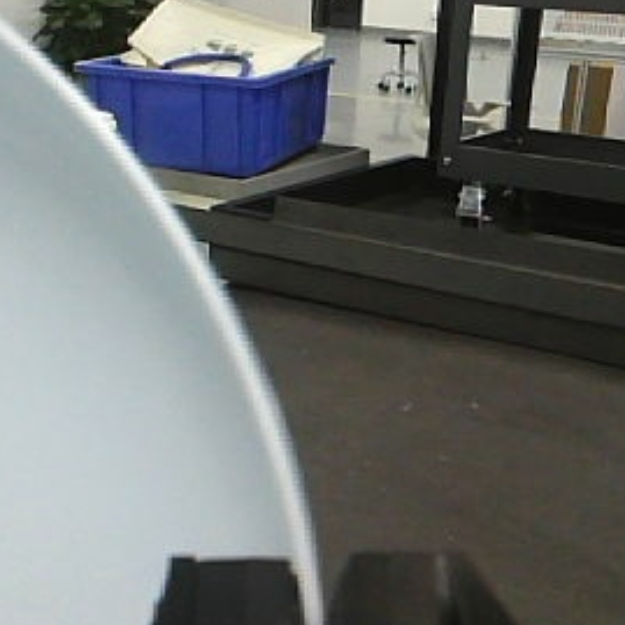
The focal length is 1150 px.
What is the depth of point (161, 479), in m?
0.145
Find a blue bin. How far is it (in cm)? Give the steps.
Position in the image: (196, 124)
Endpoints: (202, 169), (204, 74)
Size in the image = sqrt((204 - 202)**2 + (169 - 74)**2) = 95 px
Actual size ~ 15.7 cm
Distance = focal length * actual size / size in the image = 1150 * 15.7 / 95 = 190.1 cm
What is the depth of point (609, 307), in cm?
111.0
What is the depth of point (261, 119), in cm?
192.1
